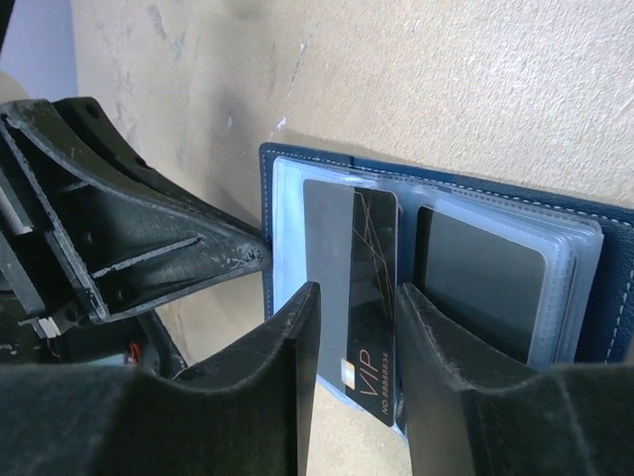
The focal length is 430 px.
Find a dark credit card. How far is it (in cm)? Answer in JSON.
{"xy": [350, 212], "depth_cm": 15.4}
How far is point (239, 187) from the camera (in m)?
0.245
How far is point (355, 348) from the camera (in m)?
0.164
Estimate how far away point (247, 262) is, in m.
0.203
